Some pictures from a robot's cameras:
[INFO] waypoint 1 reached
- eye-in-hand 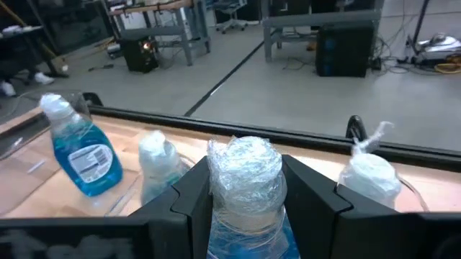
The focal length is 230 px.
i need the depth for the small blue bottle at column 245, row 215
9 centimetres

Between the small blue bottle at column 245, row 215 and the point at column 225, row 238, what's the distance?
2 centimetres

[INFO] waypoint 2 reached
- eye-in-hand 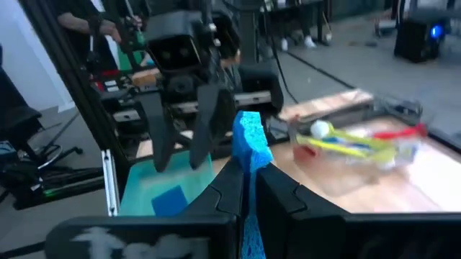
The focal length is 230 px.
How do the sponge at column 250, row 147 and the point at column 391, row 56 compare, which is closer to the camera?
the sponge at column 250, row 147

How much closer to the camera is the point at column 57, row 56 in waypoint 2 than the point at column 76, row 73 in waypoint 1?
341 centimetres

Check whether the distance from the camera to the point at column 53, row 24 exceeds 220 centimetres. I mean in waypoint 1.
yes

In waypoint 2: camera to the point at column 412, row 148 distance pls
48 centimetres

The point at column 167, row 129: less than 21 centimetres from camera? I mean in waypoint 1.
no

